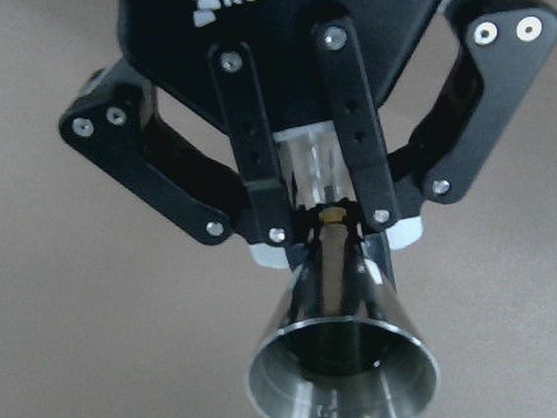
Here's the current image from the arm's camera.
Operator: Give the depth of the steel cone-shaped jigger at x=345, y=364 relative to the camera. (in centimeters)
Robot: About 18.9 centimeters
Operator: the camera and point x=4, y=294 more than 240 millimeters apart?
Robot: Yes
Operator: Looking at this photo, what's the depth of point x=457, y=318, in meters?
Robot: About 0.387 meters
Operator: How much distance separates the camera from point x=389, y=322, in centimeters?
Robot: About 15.2 centimeters
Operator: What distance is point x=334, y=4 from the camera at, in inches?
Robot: About 5.4 inches
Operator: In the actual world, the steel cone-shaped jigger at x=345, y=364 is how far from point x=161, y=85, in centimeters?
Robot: About 10.3 centimeters
